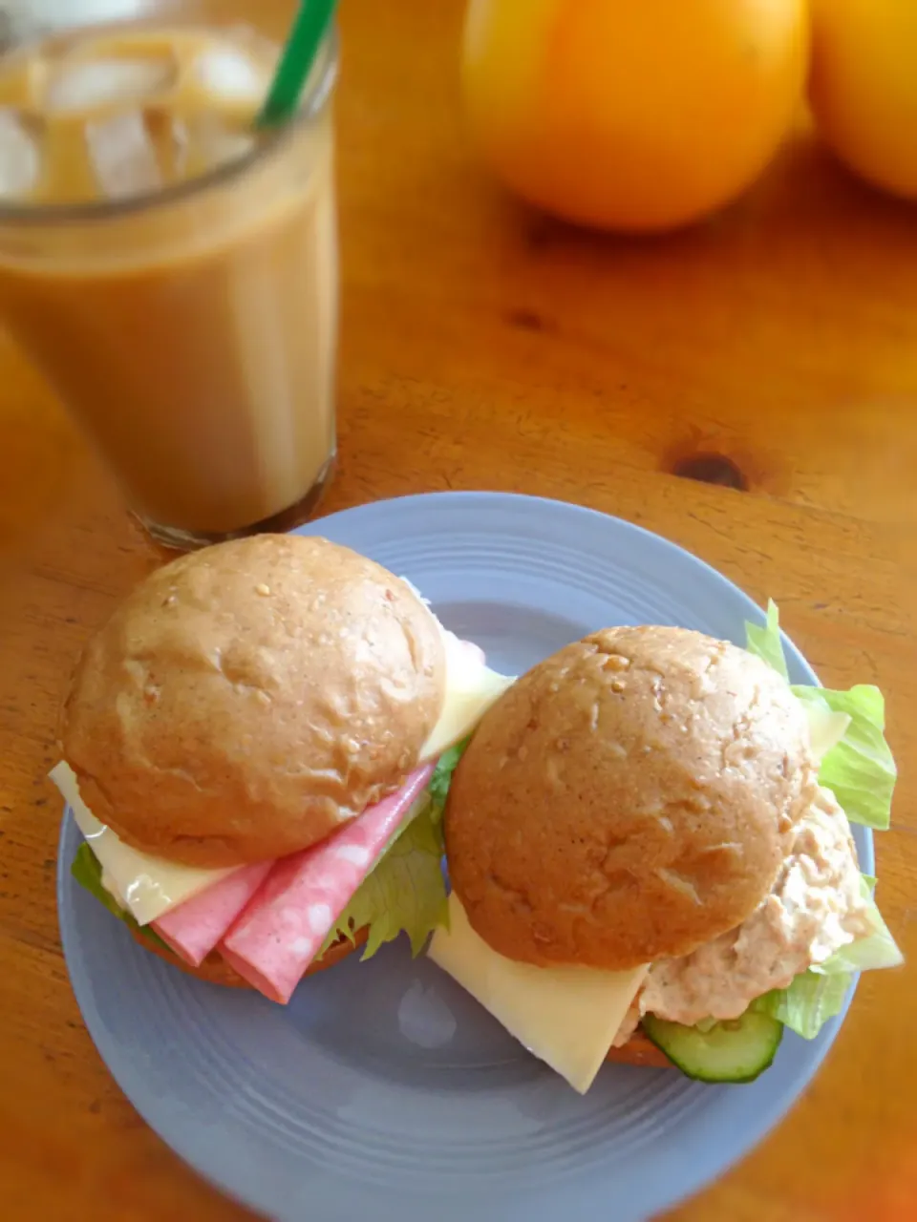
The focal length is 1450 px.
**Question:** the sandwich bun roll at (252, 701), width
[mm]
**Answer:** 100

**Question:** Tell me the distance from the camera to the sliced yellow cheese at (542, 999). [mm]
**Answer:** 381

